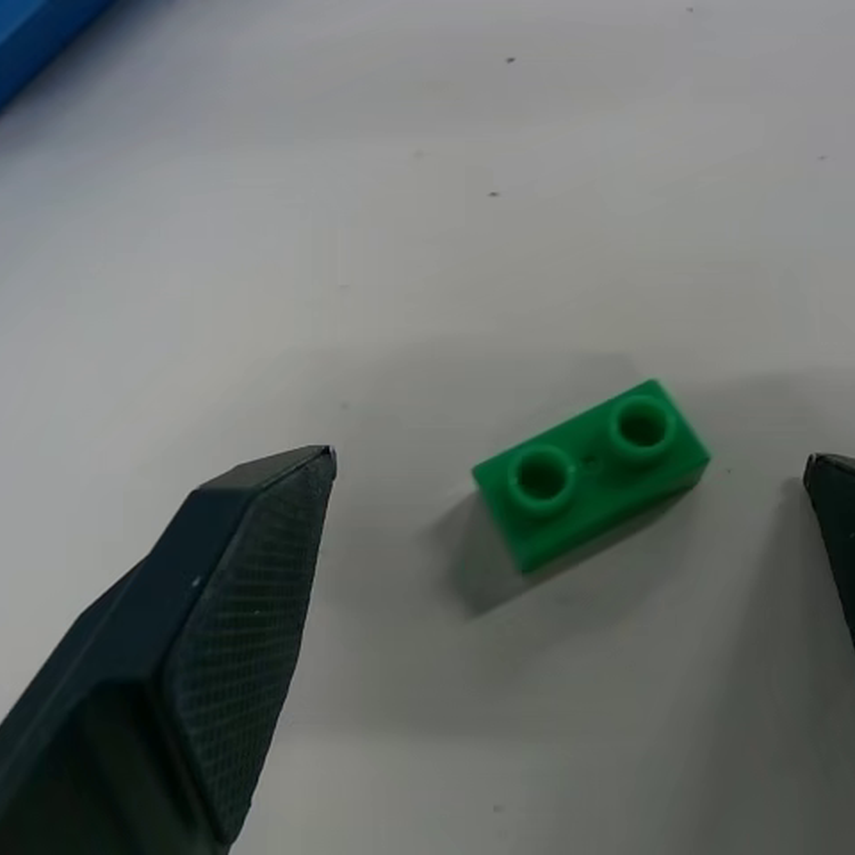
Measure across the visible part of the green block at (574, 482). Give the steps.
True size: about 2.9 cm
Edges: (497, 522), (688, 426)
Size in the image = sqrt((688 - 497)^2 + (522 - 426)^2) = 214 px
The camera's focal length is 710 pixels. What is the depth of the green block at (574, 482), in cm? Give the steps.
Depth = focal length * true size / size in the image = 710 * 2.9 / 214 = 9.6 cm
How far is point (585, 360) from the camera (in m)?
0.115
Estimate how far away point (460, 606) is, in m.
0.101
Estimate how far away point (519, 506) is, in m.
0.092
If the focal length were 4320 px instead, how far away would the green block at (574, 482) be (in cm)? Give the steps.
Depth = focal length * true size / size in the image = 4320 * 2.9 / 214 = 58.5 cm
